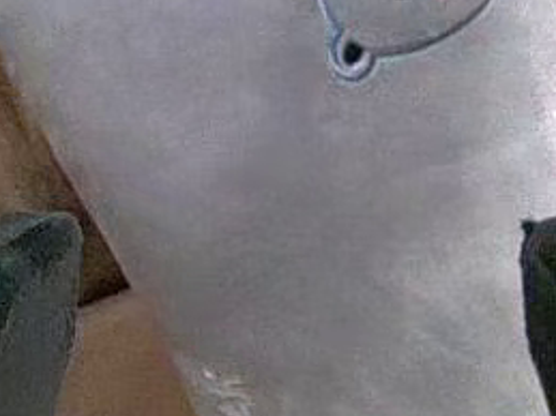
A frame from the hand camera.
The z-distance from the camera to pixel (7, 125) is 612 mm.
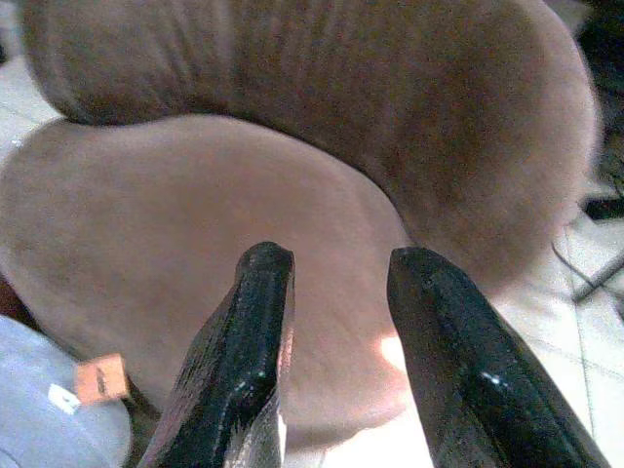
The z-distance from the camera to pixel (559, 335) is 1005 mm.
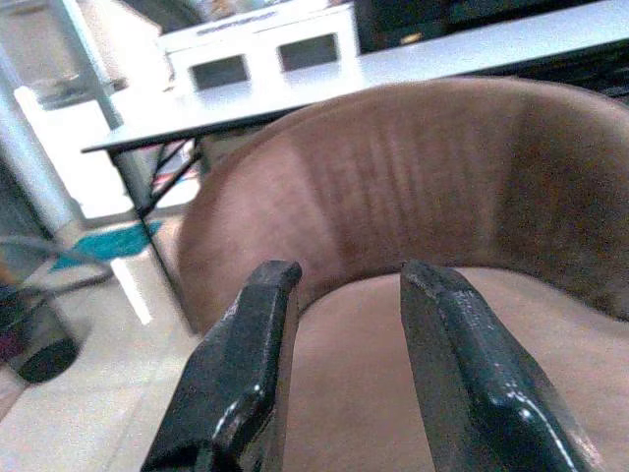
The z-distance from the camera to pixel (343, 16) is 1351 mm.
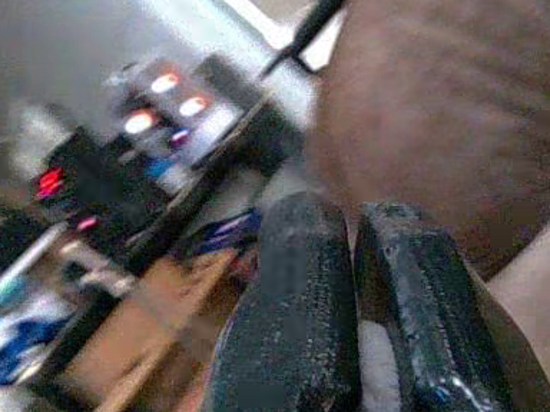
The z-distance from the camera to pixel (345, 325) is 63 mm.
